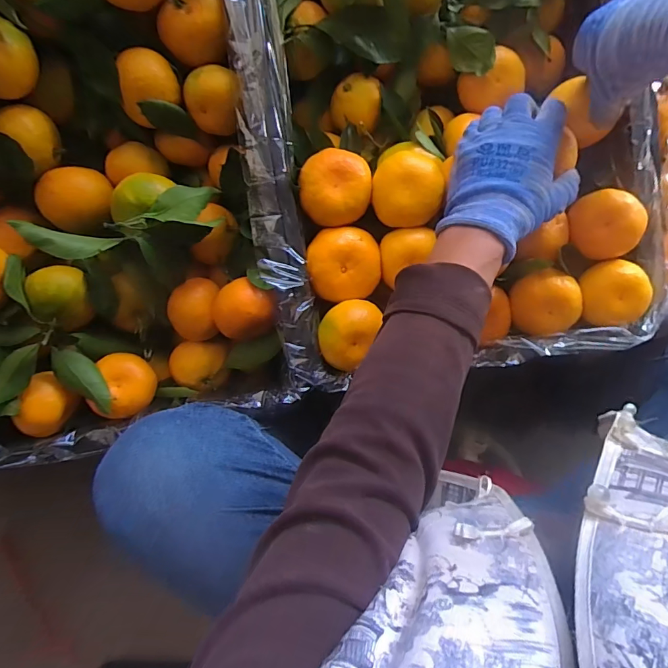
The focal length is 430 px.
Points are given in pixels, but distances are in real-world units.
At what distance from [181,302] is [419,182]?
0.879ft

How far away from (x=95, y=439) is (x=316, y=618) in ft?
1.10

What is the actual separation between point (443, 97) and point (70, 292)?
18.27 inches

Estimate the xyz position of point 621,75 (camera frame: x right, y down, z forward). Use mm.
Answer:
(198, -178, 301)

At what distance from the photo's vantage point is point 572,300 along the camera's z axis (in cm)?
41.6

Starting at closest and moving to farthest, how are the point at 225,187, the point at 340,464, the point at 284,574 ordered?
the point at 284,574, the point at 340,464, the point at 225,187

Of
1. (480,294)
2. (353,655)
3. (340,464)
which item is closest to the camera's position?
(353,655)

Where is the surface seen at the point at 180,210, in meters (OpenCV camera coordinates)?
(-0.145, -0.117, 0.406)

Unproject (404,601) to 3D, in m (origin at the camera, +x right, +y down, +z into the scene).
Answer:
(0.036, 0.139, 0.229)

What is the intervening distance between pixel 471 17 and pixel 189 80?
0.29 metres

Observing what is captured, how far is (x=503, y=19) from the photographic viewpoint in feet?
1.43

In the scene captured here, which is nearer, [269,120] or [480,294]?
[480,294]

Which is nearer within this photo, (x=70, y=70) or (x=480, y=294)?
(x=480, y=294)

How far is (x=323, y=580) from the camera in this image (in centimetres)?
23.1

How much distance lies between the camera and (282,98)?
40.4 centimetres

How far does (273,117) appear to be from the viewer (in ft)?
1.30

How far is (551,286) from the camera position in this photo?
1.364 feet

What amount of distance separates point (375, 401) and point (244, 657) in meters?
0.16

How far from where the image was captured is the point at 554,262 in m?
0.41

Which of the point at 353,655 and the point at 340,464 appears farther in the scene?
the point at 340,464

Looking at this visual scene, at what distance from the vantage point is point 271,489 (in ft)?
1.19

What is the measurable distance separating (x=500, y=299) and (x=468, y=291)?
123 mm

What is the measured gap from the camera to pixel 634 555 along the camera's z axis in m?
0.20
